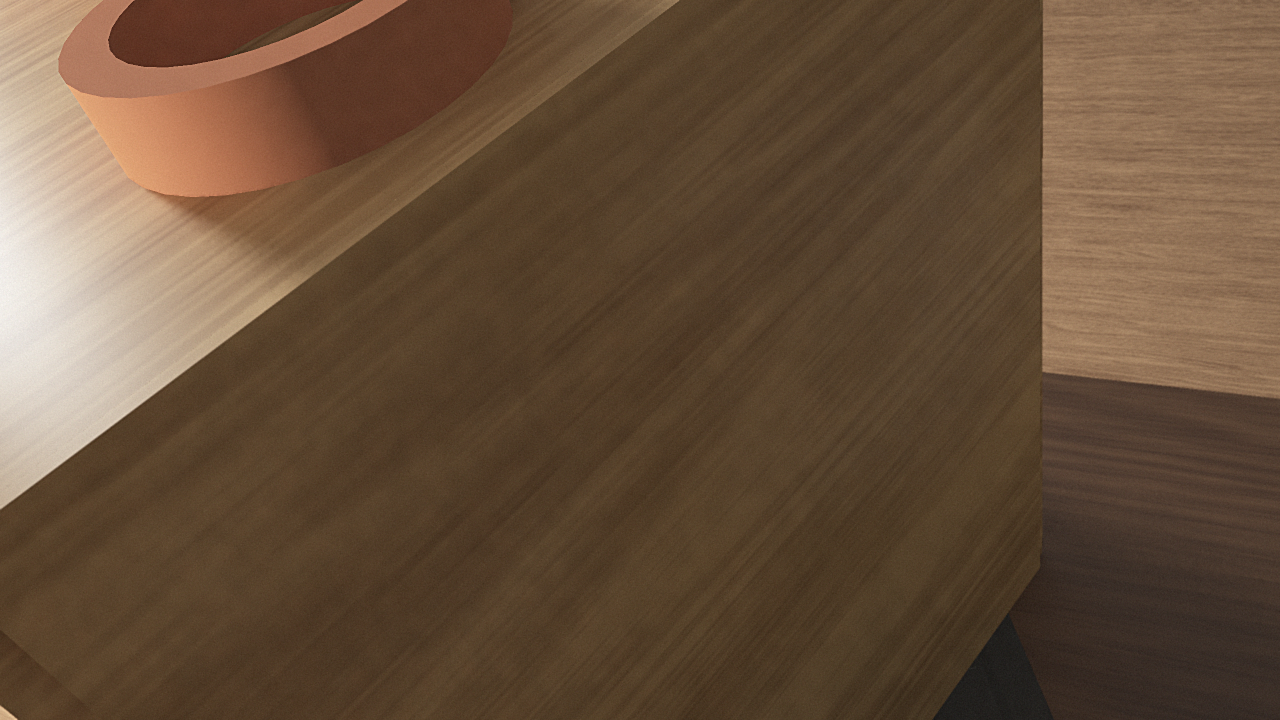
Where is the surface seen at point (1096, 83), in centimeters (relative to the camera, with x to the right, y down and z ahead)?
(94.5, -57.2, 228.3)

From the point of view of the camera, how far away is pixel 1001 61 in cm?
36.4

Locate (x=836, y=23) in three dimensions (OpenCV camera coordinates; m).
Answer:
(0.052, -0.089, 0.290)

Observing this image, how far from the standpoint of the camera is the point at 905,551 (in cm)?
44.2

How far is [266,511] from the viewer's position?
0.688ft

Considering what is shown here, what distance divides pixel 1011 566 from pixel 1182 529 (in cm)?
10.6

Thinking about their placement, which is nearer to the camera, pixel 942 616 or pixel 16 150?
pixel 16 150

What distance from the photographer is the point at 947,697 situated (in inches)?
21.31

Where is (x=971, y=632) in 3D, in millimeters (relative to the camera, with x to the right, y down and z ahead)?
(161, 132, 535)

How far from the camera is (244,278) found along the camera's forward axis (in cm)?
20.5

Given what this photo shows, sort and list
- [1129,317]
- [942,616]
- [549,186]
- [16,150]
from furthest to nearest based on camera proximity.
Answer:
[1129,317], [942,616], [16,150], [549,186]

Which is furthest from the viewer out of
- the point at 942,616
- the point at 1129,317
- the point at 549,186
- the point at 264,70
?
the point at 1129,317

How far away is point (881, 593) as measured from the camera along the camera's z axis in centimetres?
43.8

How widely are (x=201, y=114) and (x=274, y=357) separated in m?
0.054

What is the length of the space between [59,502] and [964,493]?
372 mm

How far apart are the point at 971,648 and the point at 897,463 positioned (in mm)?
183

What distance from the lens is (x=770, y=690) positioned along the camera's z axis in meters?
0.394

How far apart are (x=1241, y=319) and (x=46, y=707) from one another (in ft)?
6.123

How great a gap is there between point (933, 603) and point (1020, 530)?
81mm

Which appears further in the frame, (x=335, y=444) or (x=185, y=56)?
(x=185, y=56)

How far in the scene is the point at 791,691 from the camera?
0.408 meters

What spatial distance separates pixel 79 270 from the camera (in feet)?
0.729
